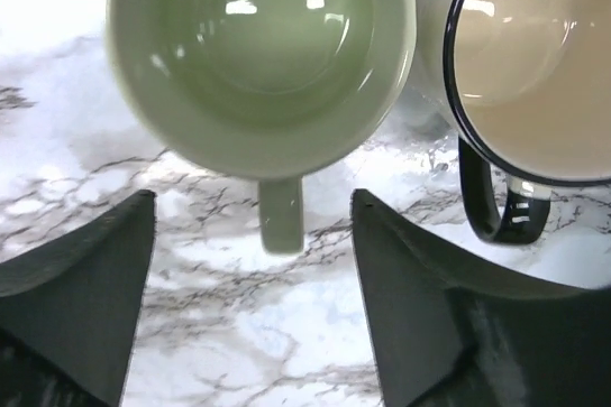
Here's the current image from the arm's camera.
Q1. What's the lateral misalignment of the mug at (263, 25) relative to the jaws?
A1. Right by 0.4 cm.

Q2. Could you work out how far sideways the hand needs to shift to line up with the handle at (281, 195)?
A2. Right by 1.0 cm.

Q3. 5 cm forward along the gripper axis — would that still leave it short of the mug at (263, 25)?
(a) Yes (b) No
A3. (a) Yes

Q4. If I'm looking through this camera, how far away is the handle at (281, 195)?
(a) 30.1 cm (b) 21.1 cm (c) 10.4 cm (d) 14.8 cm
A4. (d) 14.8 cm

